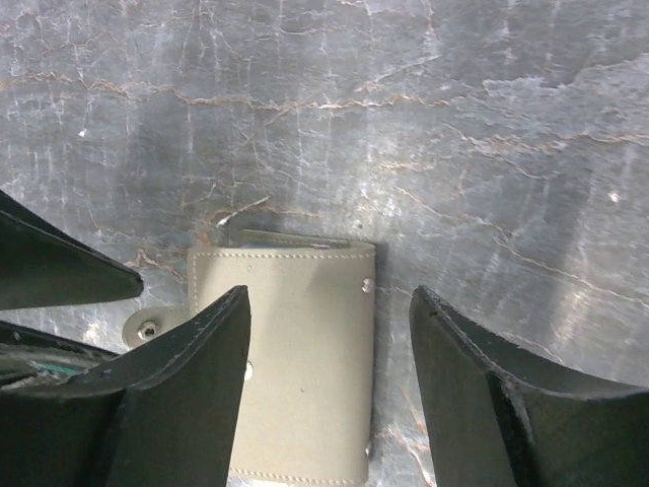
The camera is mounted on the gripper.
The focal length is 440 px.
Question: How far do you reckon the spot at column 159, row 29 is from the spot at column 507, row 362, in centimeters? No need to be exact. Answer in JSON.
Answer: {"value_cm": 23}

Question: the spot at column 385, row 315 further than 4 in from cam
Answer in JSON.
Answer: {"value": true}

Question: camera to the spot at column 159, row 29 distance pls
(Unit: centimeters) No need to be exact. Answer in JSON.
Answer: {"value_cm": 23}

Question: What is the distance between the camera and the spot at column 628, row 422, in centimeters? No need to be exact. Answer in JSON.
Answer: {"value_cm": 4}

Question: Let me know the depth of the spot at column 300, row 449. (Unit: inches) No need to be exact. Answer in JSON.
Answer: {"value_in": 7}

